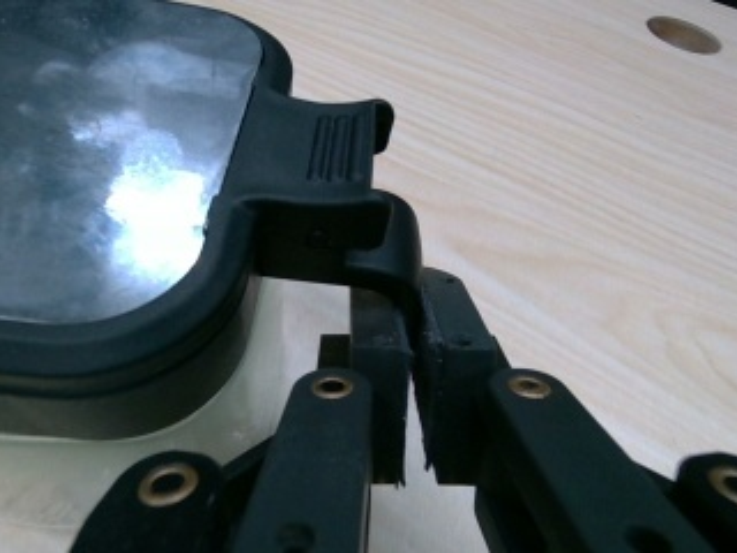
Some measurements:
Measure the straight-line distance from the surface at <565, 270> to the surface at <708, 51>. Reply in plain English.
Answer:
They're about 24.8 centimetres apart.
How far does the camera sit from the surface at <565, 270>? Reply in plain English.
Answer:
Maybe 18.7 centimetres.
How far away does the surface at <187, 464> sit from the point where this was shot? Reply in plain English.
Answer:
Around 5.9 centimetres.
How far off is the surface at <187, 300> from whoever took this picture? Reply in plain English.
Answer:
Approximately 7.4 centimetres.
